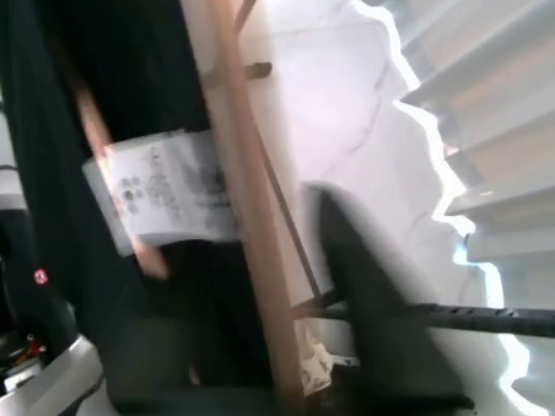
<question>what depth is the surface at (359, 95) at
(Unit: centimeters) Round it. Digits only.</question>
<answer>137</answer>
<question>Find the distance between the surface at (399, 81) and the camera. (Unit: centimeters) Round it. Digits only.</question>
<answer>145</answer>
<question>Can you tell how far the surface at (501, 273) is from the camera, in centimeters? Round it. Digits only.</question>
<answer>136</answer>
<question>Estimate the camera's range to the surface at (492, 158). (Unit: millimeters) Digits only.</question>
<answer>1281</answer>
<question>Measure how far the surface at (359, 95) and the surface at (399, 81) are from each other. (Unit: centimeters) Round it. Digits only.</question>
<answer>18</answer>
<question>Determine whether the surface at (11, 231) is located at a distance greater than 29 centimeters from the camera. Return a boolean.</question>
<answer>True</answer>
